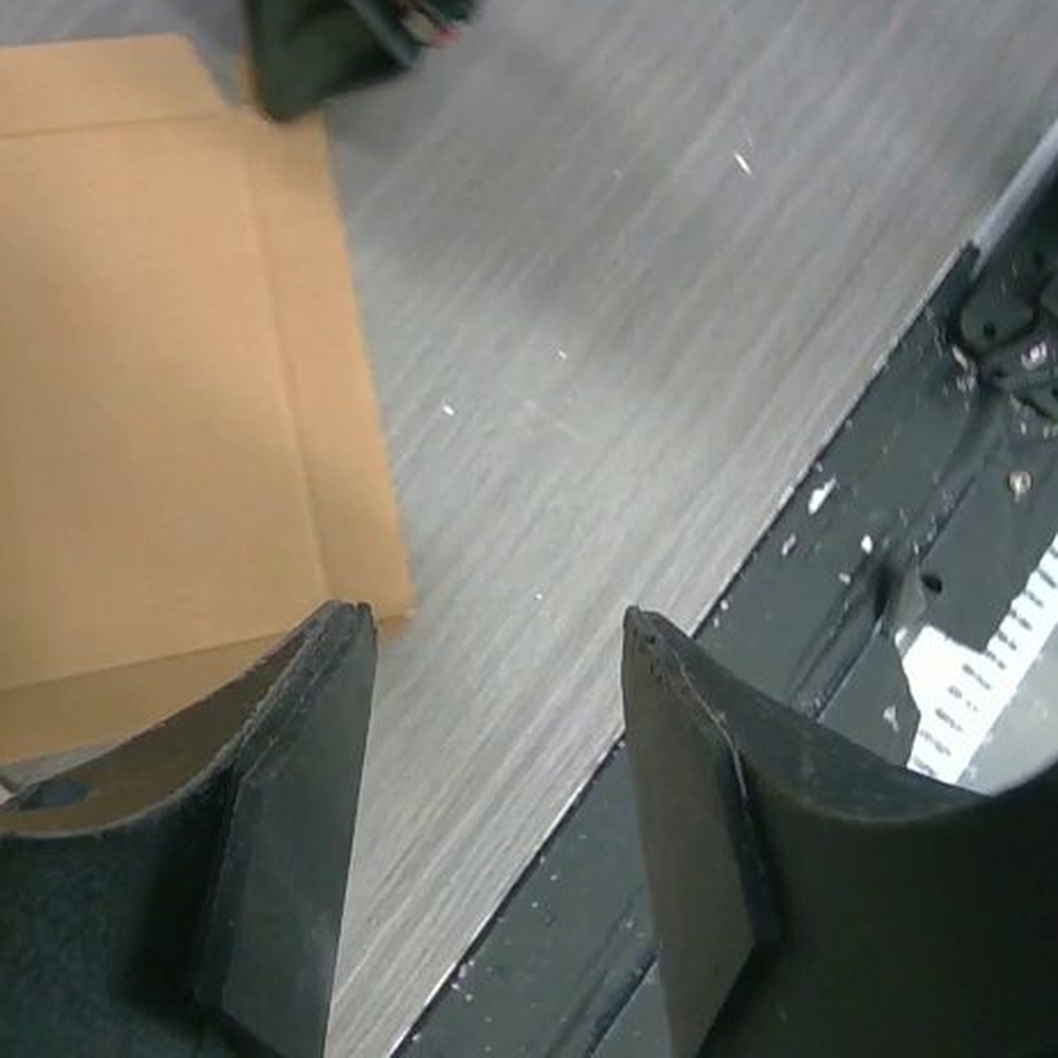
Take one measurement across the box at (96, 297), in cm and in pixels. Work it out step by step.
True size: about 24.7 cm
Edge pixels: (96, 42), (96, 740)
Size in the image = 740 - 42 = 698 px
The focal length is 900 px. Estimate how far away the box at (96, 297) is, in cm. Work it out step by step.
Distance = focal length * true size / size in the image = 900 * 24.7 / 698 = 31.8 cm
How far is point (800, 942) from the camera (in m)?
0.063
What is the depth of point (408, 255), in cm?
33.6
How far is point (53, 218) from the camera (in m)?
0.313
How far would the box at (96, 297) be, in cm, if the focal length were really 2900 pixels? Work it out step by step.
Distance = focal length * true size / size in the image = 2900 * 24.7 / 698 = 102.6 cm
